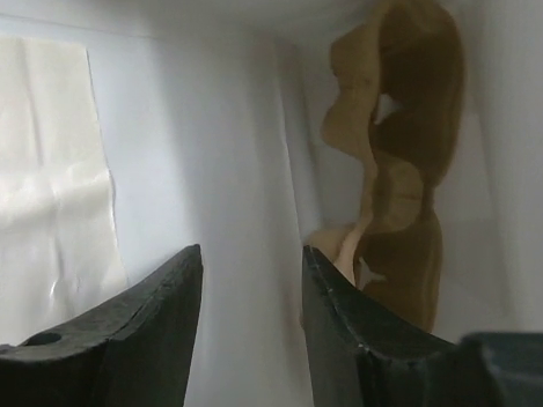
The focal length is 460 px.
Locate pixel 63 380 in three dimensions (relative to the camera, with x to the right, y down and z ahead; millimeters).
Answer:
(-25, 21, 53)

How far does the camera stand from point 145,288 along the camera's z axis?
4.19 inches

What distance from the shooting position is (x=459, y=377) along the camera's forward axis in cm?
3.6

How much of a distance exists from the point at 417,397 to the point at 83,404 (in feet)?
0.137

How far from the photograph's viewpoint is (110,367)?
0.224ft

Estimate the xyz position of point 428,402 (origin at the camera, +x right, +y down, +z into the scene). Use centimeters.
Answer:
(1.5, 1.9, 4.3)

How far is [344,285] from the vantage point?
0.109 m

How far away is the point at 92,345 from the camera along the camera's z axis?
7.0cm

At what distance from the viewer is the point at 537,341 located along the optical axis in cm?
3.4

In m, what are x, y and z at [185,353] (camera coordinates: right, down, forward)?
(-0.024, 0.041, 0.125)

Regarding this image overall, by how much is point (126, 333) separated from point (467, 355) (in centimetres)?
6.1

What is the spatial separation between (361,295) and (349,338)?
0.027 metres

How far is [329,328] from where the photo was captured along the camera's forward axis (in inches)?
3.43

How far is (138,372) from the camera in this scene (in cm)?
8.2

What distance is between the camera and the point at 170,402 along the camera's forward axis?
0.355 feet

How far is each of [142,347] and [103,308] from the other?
0.015 m
